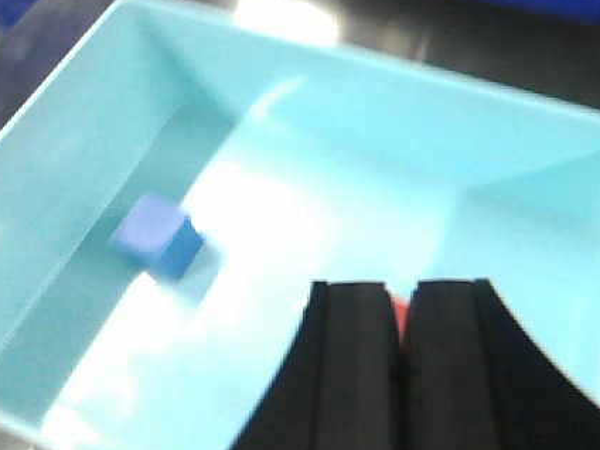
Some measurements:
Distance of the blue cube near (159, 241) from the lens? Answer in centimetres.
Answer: 38.9 centimetres
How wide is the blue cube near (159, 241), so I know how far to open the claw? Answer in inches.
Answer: 1.8 inches
